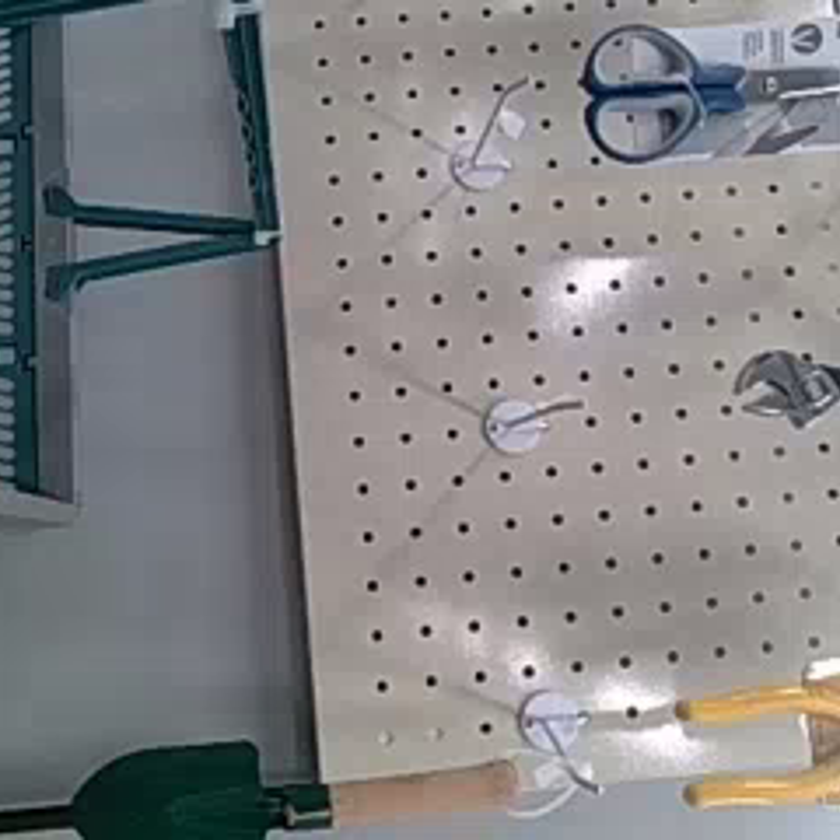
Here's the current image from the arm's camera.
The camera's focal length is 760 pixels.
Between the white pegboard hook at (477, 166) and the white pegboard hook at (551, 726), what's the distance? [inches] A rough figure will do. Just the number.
14
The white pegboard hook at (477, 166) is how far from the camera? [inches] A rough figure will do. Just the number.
20
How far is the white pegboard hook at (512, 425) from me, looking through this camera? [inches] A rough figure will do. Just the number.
18
